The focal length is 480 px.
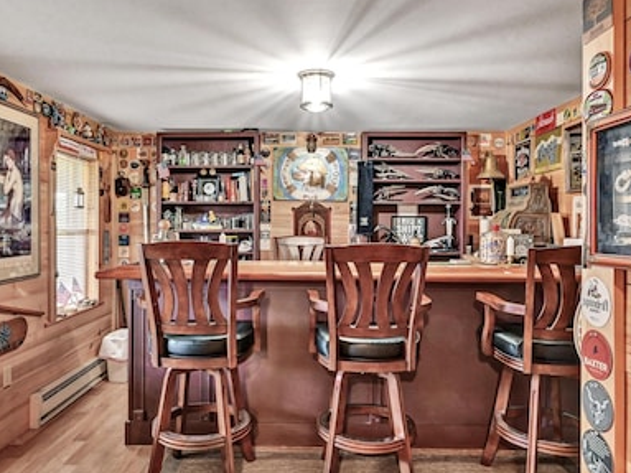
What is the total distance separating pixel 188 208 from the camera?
17.3 ft

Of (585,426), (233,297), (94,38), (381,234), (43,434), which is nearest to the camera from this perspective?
(585,426)

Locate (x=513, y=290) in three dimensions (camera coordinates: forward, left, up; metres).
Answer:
(2.71, -1.08, -0.30)

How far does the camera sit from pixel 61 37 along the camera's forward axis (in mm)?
2372

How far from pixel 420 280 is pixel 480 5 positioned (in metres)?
1.25

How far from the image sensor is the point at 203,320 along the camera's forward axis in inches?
82.6

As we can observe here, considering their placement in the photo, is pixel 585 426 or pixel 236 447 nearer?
pixel 585 426

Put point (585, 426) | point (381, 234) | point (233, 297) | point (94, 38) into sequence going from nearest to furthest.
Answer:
point (585, 426), point (233, 297), point (94, 38), point (381, 234)

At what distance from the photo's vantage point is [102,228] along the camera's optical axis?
4563 millimetres

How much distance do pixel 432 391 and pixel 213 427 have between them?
4.17 feet

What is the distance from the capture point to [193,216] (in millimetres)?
5253

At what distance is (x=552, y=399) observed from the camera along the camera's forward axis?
8.52 feet

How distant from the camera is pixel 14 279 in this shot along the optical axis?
3018 mm

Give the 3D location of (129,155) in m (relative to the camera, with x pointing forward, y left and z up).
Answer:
(4.96, 2.00, 0.86)

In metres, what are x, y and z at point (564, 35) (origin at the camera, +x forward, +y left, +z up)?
(2.51, -1.26, 1.03)

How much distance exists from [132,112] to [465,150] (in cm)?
332

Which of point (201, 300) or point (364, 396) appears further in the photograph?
point (364, 396)

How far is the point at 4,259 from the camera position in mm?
2911

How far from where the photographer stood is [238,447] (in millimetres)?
2722

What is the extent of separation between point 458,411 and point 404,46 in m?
2.05

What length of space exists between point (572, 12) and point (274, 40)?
55.5 inches

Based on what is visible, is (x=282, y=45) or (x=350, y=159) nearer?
(x=282, y=45)

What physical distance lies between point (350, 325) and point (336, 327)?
59mm
